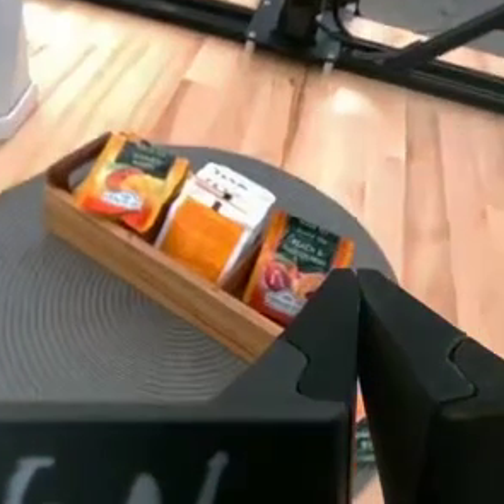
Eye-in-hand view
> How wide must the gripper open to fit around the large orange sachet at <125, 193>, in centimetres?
6.5 centimetres
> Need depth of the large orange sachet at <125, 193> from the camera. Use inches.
16.6 inches
